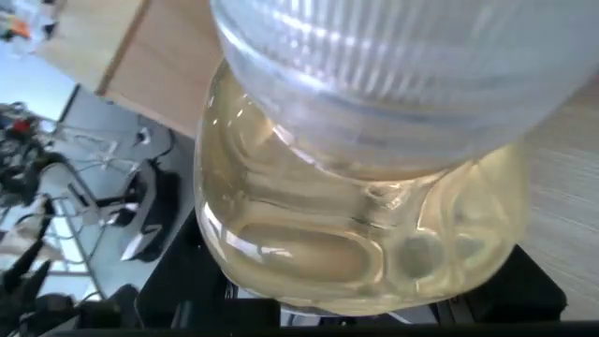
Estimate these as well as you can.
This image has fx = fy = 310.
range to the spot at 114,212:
197.4 cm
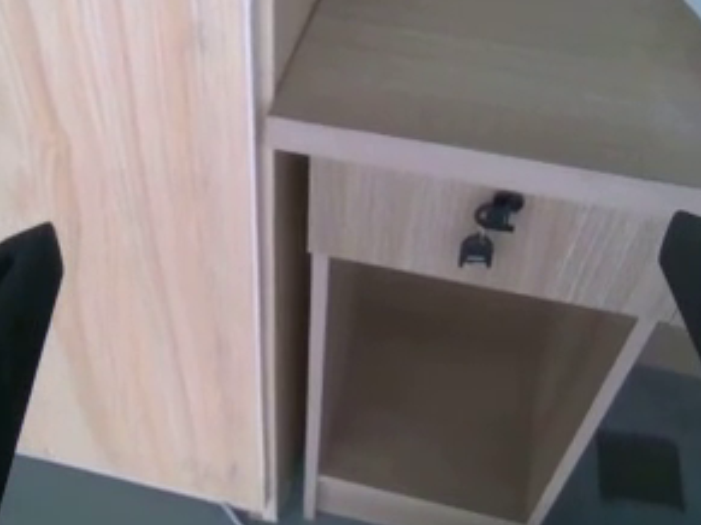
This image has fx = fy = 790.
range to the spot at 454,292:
117.1 cm
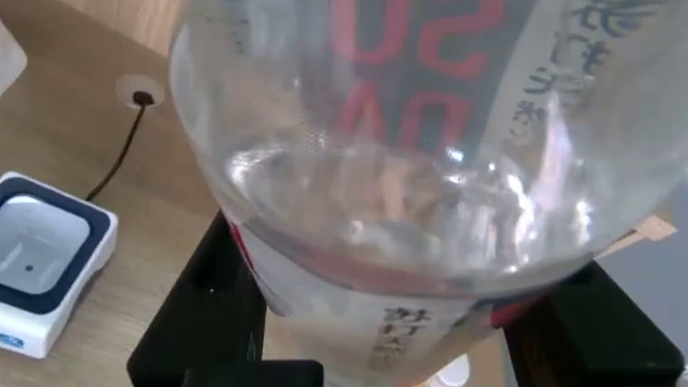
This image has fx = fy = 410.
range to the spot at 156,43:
53.5 cm
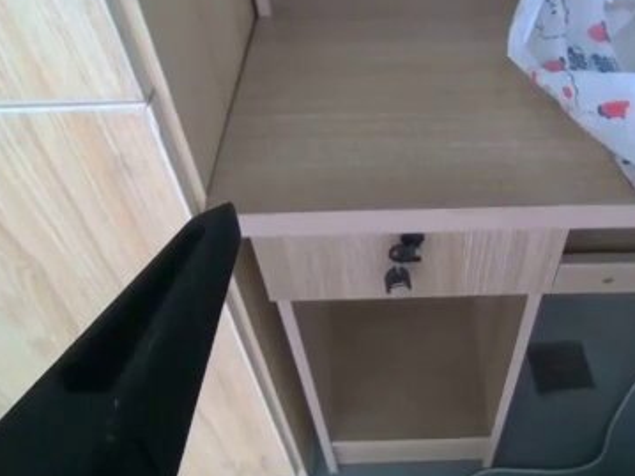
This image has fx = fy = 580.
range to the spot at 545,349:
108.9 cm
